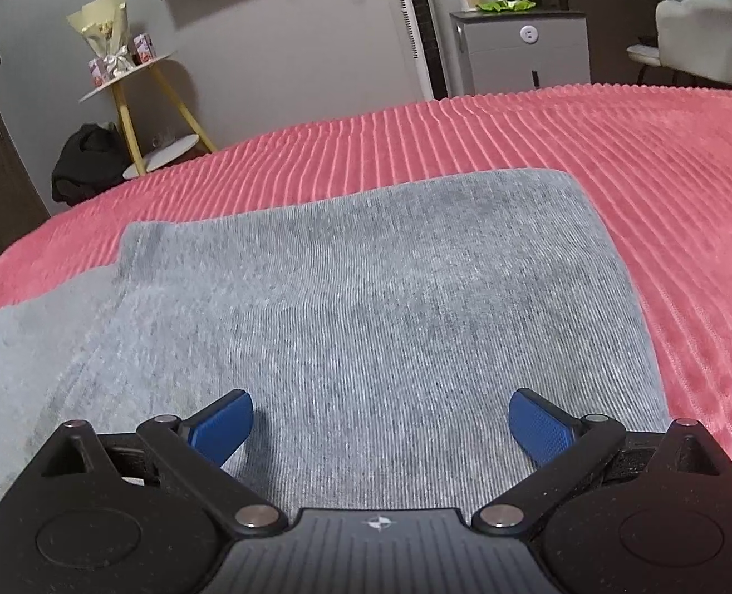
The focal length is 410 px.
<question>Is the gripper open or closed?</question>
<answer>The gripper is open, with its fingers apart.</answer>
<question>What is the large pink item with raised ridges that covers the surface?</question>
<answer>It is a ribbed blanket or bed cover.</answer>
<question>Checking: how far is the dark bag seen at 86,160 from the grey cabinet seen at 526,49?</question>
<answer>1.977 meters</answer>
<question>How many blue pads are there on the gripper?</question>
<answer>Two blue pads</answer>
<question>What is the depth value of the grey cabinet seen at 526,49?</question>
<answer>1.170 meters</answer>
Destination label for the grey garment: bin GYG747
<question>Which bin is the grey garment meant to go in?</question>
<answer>Bin GYG747</answer>
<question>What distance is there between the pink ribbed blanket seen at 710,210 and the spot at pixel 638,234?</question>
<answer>0.073 meters</answer>
